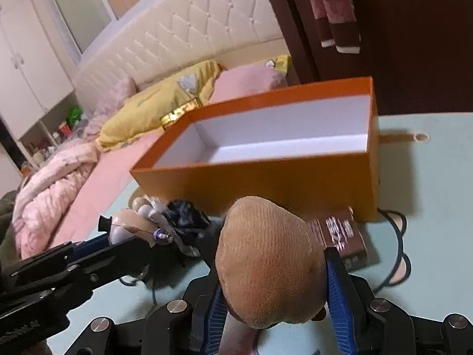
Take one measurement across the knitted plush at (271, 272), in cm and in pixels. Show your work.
Real size ≈ 4.8 cm
Endpoints: (259, 197), (280, 322)
Size in pixels = √((280 - 259)² + (322 - 197)²) = 127 px
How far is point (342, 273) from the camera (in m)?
0.092
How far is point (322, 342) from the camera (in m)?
0.139
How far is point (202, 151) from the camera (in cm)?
35.7
